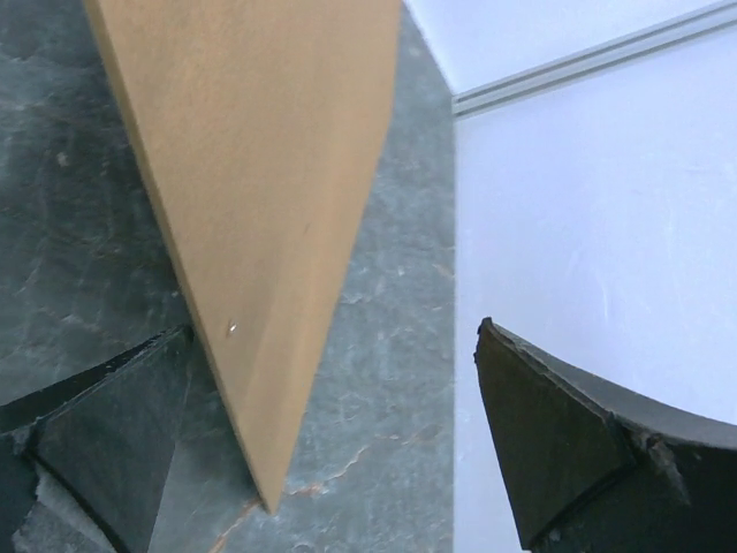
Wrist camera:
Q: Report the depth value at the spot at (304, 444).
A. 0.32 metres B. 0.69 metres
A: A
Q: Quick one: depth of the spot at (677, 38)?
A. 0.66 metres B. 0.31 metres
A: A
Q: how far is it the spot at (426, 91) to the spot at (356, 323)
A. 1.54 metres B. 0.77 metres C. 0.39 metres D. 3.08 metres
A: C
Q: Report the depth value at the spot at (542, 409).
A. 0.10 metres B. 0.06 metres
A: A
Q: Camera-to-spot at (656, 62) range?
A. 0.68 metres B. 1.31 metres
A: A
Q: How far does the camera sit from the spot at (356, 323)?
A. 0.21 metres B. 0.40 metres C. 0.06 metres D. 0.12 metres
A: B
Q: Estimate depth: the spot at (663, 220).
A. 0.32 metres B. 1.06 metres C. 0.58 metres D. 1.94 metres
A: C
